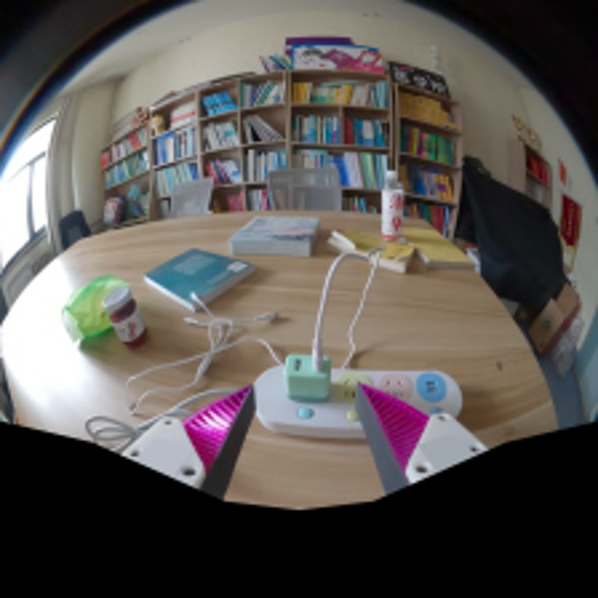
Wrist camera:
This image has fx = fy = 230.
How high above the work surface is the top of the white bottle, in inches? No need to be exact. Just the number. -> 8
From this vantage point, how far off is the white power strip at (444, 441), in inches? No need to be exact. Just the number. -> 3
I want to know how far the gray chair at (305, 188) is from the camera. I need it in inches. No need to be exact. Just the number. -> 51
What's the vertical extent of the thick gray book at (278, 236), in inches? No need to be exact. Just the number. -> 2
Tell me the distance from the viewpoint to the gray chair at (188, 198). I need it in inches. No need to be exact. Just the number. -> 69
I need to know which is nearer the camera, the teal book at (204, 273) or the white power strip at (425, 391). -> white power strip
